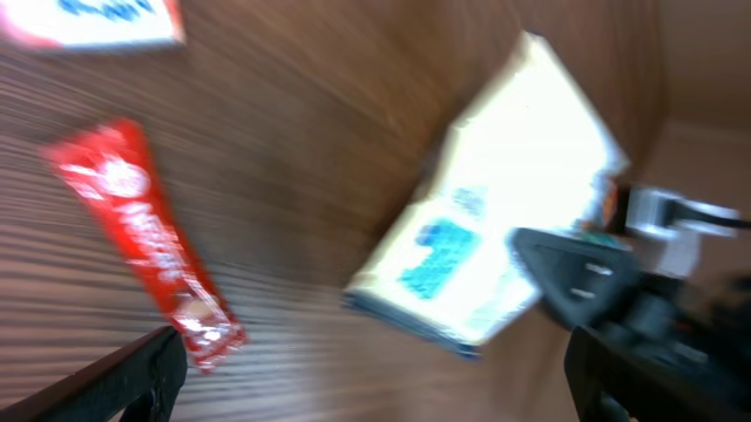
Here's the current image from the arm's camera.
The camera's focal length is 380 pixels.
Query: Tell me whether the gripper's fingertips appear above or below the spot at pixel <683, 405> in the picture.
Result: above
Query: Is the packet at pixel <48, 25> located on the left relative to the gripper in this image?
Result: yes
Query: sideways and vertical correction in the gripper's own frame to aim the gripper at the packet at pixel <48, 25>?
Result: left by 10.5 centimetres, up by 7.3 centimetres
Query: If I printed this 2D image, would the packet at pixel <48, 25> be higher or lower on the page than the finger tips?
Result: higher
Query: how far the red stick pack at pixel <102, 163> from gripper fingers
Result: 14.0 centimetres
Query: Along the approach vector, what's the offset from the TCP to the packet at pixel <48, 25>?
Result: 6.5 centimetres
